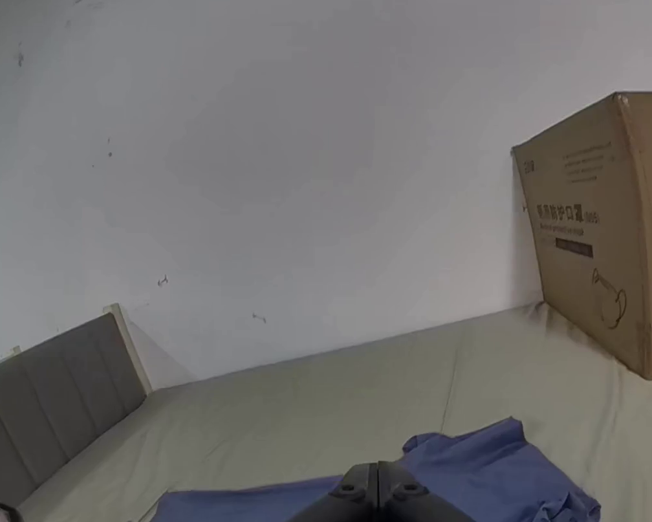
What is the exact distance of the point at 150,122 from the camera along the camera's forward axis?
1.221 meters

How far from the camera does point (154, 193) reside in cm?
124.8

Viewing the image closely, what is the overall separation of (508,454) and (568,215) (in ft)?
1.893

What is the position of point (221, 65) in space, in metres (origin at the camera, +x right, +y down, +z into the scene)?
(-0.371, -0.679, 1.147)

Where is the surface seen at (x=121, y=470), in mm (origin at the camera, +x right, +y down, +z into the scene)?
(-513, 474, 703)

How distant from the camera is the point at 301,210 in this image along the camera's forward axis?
45.50 inches

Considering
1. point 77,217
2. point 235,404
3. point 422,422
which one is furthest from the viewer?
point 77,217

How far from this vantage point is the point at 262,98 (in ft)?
3.725

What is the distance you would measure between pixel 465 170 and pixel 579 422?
810 mm

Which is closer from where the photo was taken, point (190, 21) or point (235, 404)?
point (235, 404)

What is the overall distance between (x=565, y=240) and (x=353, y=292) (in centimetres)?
64.6

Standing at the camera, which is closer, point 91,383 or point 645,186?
point 645,186

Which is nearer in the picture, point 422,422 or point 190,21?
point 422,422

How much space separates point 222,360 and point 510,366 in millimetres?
987

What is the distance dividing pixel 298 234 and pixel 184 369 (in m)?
0.691

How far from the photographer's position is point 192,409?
99.2cm

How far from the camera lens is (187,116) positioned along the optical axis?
119.0 cm

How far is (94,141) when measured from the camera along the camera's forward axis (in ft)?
4.198

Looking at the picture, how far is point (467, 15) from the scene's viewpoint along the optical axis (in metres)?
0.973

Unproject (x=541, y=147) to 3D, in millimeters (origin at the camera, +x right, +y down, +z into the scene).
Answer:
(521, -302, 786)

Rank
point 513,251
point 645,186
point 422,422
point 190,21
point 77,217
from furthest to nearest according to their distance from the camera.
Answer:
point 77,217
point 190,21
point 513,251
point 422,422
point 645,186

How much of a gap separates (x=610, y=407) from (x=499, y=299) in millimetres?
662

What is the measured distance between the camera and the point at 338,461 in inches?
21.42
